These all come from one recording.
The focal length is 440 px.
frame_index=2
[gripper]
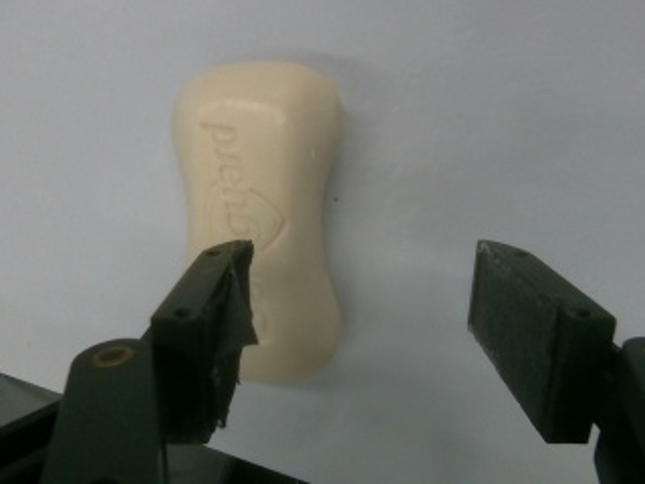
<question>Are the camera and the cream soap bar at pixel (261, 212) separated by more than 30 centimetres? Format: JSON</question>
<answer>{"value": false}</answer>
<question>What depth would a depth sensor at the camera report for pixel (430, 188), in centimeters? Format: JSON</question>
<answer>{"value_cm": 14.5}</answer>
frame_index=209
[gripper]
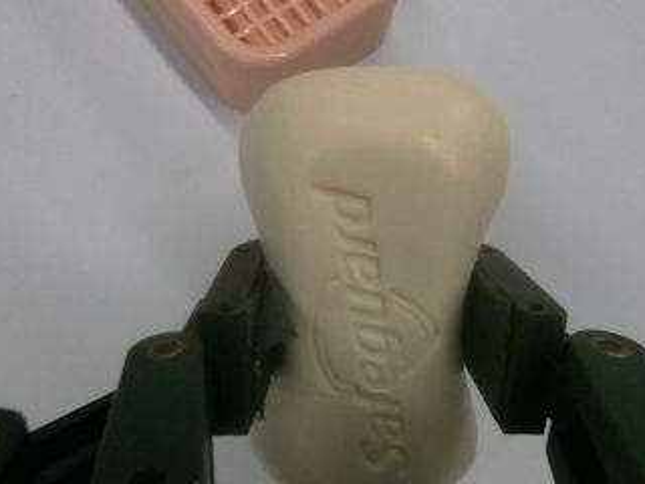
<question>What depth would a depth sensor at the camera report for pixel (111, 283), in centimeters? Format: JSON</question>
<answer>{"value_cm": 15.9}</answer>
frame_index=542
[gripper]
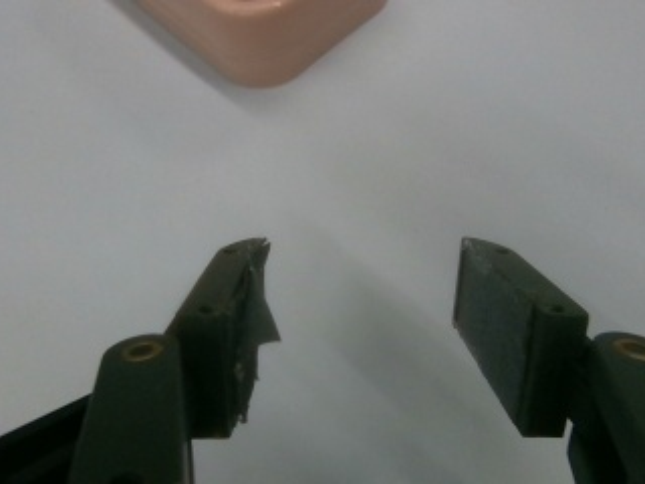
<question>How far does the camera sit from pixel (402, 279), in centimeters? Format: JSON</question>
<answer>{"value_cm": 14.2}</answer>
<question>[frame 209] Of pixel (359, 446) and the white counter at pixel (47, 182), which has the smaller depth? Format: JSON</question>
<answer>{"value": "pixel (359, 446)"}</answer>
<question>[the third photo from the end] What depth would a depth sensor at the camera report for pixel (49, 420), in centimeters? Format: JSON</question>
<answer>{"value_cm": 6.4}</answer>
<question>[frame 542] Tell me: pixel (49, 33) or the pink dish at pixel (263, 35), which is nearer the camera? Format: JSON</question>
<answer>{"value": "pink dish at pixel (263, 35)"}</answer>
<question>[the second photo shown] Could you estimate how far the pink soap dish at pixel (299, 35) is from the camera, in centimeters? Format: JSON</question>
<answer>{"value_cm": 15.3}</answer>
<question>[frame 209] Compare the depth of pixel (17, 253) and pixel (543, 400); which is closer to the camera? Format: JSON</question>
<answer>{"value": "pixel (543, 400)"}</answer>
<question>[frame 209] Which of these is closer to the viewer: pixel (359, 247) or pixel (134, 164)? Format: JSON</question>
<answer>{"value": "pixel (359, 247)"}</answer>
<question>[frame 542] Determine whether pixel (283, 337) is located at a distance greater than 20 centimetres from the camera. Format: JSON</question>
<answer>{"value": false}</answer>
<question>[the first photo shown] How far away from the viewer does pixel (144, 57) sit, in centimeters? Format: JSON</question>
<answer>{"value_cm": 15.5}</answer>
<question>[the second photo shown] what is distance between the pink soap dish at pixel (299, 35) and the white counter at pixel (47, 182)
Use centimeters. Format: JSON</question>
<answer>{"value_cm": 10.7}</answer>
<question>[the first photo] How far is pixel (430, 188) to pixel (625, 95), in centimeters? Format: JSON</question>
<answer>{"value_cm": 6.4}</answer>
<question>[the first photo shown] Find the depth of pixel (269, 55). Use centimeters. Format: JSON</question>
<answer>{"value_cm": 14.8}</answer>
